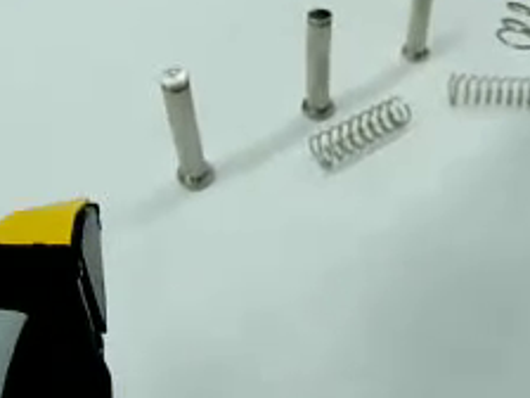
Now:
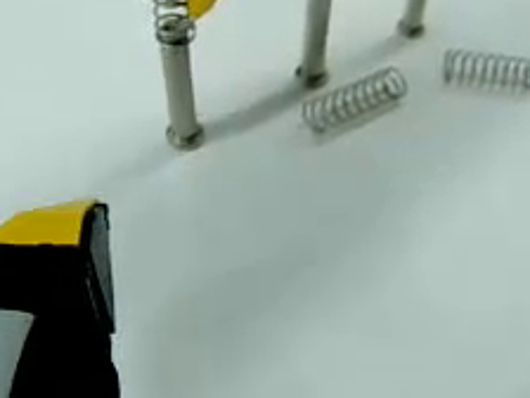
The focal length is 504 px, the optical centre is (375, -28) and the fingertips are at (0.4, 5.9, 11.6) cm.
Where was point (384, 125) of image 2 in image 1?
[391, 154]
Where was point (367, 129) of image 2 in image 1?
[374, 158]
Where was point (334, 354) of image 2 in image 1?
[348, 380]
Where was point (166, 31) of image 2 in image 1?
[169, 78]
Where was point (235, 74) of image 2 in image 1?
[241, 113]
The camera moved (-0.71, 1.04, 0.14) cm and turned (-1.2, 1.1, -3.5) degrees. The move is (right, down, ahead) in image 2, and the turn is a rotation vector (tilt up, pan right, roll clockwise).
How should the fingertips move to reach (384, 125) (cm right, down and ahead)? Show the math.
Same point in image 1: (391, 154)
Lens distortion: too large to triangulate
Estimated depth: about 23.3 cm
Right of the camera: about 0.4 cm
Down from the camera: about 7.3 cm
From the fingertips = (right, down, depth) - fingertips = (0.4, 7.3, 23.3) - (0.4, 5.9, 11.6) = (0.0, 1.4, 11.7) cm
Between the fingers? no
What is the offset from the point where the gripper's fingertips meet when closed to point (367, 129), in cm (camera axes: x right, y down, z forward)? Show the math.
Same point in image 1: (374, 158)
Lens distortion: too large to triangulate
Estimated depth: about 22.9 cm
Right of the camera: about -0.4 cm
Down from the camera: about 7.4 cm
From the fingertips = (right, down, depth) - fingertips = (-0.4, 7.4, 22.9) - (0.4, 5.9, 11.6) = (-0.8, 1.5, 11.3) cm
Between the fingers? no
